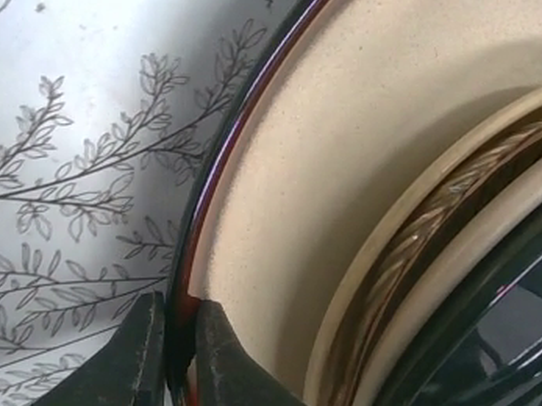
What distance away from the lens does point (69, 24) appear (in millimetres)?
117

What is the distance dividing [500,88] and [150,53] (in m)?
0.095

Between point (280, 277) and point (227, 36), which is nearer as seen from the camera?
point (227, 36)

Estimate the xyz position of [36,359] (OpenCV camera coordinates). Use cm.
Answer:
(-5.8, 3.9, 14.4)

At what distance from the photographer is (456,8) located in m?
0.152

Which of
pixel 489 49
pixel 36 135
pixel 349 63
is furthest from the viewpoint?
pixel 489 49

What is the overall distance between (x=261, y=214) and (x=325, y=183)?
0.060ft

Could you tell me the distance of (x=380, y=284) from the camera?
151mm

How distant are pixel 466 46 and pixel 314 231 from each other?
5.8 centimetres

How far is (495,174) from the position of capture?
144mm

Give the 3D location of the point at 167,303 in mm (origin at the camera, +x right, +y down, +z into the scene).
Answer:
(-23, 22, 134)

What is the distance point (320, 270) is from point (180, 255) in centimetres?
4.9

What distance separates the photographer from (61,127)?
124 mm

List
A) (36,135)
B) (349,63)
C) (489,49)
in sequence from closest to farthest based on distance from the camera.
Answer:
(36,135)
(349,63)
(489,49)

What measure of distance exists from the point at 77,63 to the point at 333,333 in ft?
0.288

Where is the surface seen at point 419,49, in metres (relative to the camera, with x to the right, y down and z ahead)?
(0.034, -0.036, 0.151)

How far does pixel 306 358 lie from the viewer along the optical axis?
6.83 inches

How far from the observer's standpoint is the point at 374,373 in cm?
14.7

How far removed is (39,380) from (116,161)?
60mm

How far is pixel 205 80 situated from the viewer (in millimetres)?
139

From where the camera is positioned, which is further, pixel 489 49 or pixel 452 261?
pixel 489 49

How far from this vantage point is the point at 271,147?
0.465 feet
